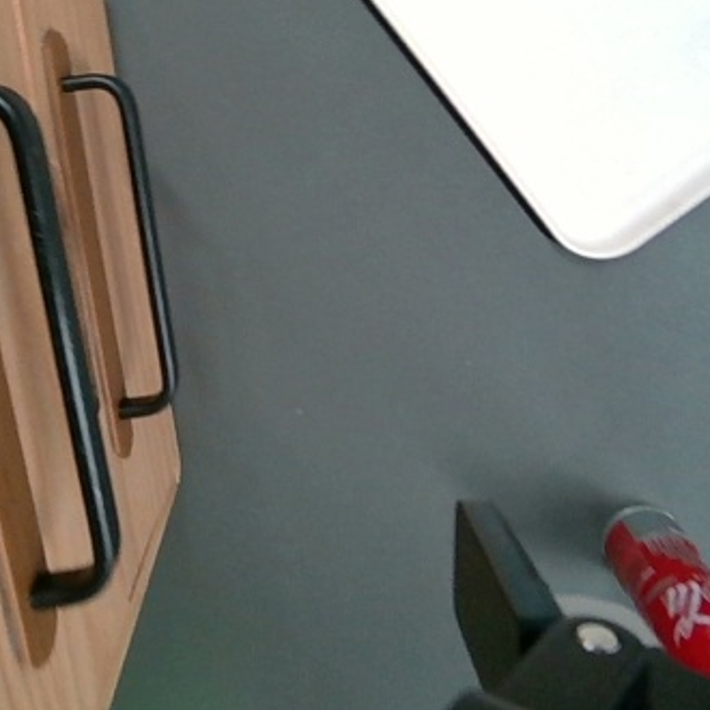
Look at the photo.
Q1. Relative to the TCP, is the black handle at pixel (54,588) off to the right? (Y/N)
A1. N

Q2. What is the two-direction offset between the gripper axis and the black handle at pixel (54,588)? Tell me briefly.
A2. It's 0.054m left and 0.074m down in the gripper's frame.

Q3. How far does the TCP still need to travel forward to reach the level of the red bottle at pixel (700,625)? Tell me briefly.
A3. Close to 0.262m.

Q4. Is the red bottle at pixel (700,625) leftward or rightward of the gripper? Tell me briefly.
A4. Confirmed: right.

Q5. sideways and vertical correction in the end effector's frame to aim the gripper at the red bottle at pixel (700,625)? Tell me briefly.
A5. You'd move 0.247m right and 0.191m down.

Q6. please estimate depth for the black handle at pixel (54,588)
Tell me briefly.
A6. Roughly 0.264m from the viewpoint.

